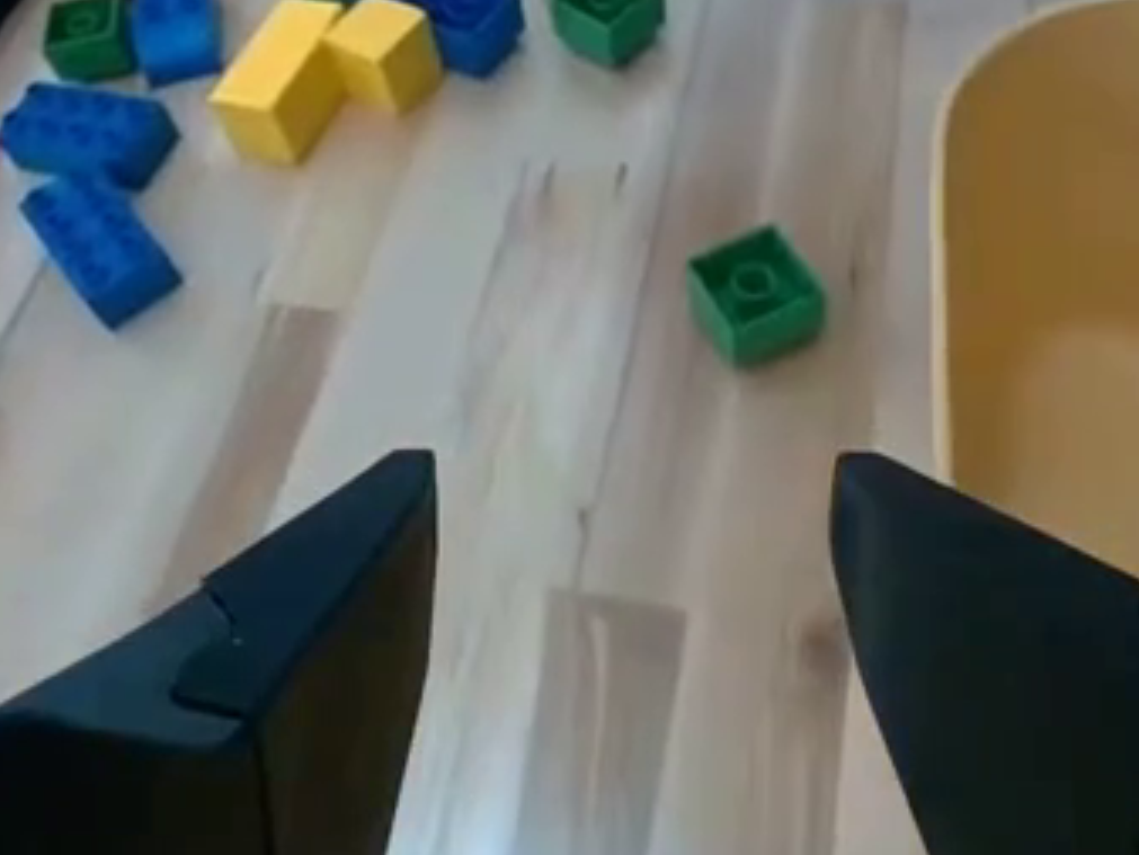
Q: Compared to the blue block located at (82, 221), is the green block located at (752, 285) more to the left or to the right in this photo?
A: right
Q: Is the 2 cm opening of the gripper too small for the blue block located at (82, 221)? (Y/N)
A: Y
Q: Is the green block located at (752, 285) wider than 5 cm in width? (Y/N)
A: N
